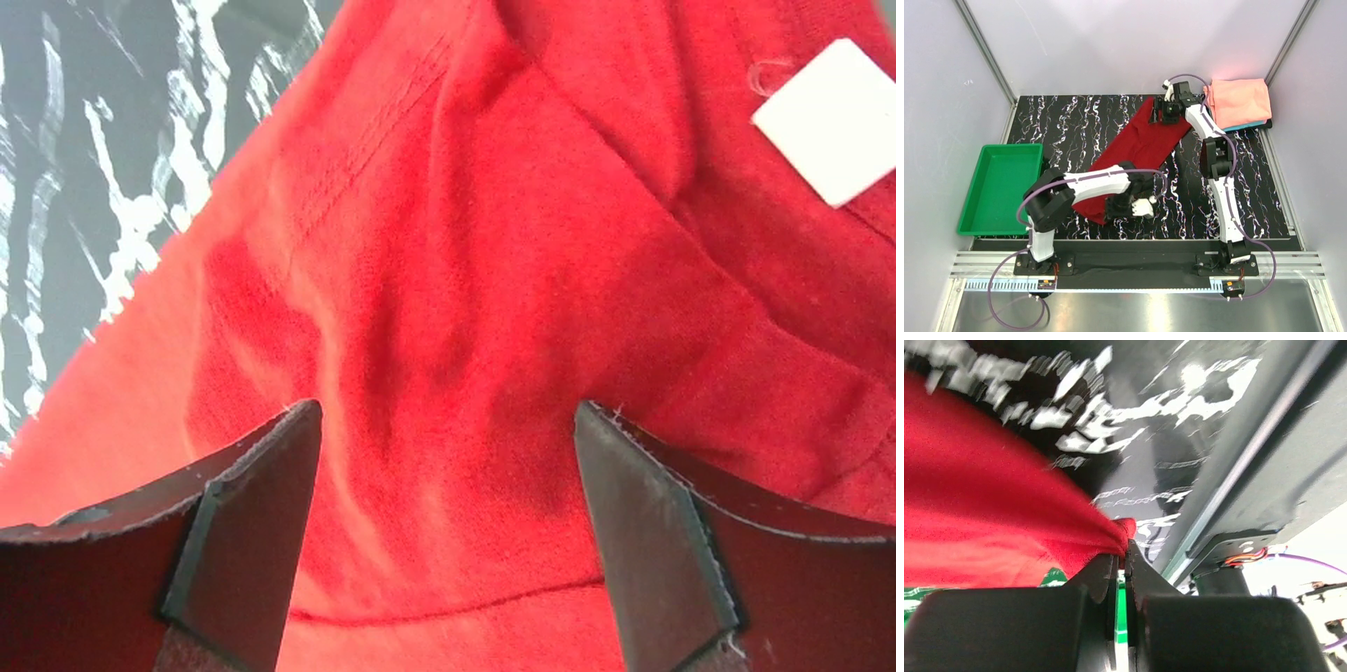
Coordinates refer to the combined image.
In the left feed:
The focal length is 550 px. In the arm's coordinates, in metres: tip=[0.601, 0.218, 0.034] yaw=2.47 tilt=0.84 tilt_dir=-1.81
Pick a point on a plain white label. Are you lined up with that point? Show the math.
Plain white label: pixel (834, 119)
Where the gripper would land, going straight down: (460, 406)
Offset right in the picture ≈ 0.086 m
Offset up in the picture ≈ 0.070 m
Picture right, in the arm's axes = (cos(yaw), sin(yaw)) = (cos(2.47), sin(2.47)) = (-0.783, 0.622)
Picture up, in the arm's axes = (-sin(yaw), cos(yaw)) = (-0.622, -0.783)
Move = offset right × picture right + offset up × picture up = 0.086 × (-0.783, 0.622) + 0.070 × (-0.622, -0.783) = (-0.111, -0.001) m
Target = tip + move = (0.601, 0.218) + (-0.111, -0.001) = (0.490, 0.217) m
Length of the move = √((-0.111)² + (-0.001)²) = 0.111 m
Lined up (within 0.02 m)? 0.111 ≥ 0.02, so no
